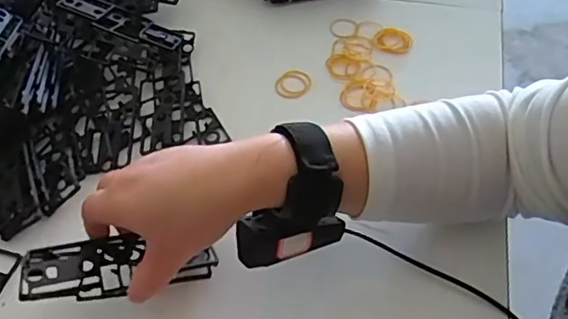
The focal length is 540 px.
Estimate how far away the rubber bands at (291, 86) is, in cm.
50.6
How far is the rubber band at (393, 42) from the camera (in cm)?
53.2
